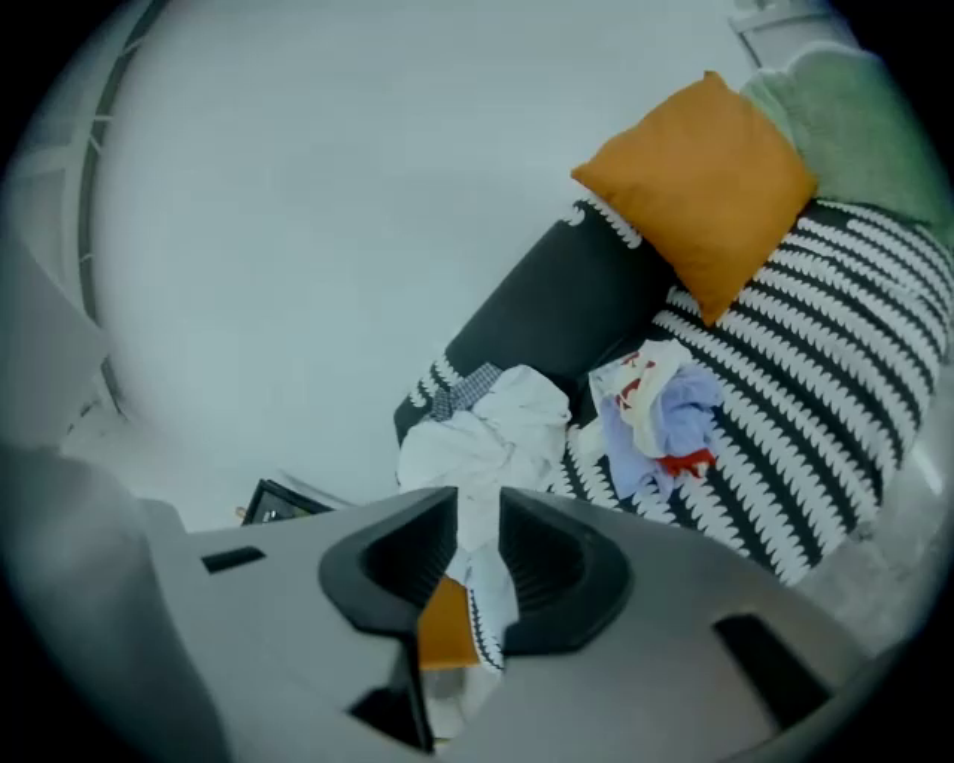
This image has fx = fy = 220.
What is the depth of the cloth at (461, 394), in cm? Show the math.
Real size: about 17.4 cm
Endpoints: (432, 413), (501, 371)
Size in the image = sqrt((501 - 432)^2 + (413 - 371)^2) = 81 px
Distance = focal length * real size / size in the image = 220 * 17.4 / 81 = 47.3 cm
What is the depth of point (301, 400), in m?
0.596
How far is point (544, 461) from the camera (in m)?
0.398
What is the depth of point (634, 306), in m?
0.420
